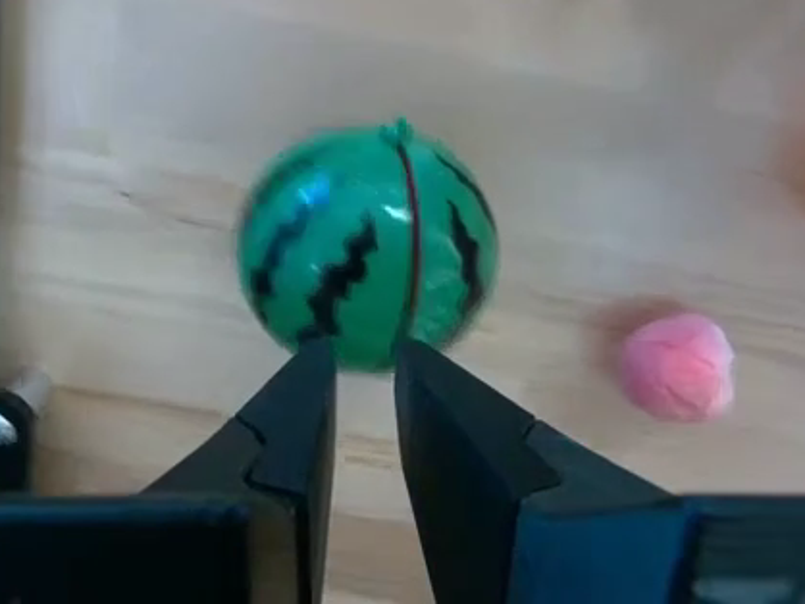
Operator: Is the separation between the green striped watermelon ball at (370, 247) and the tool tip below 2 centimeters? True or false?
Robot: False.
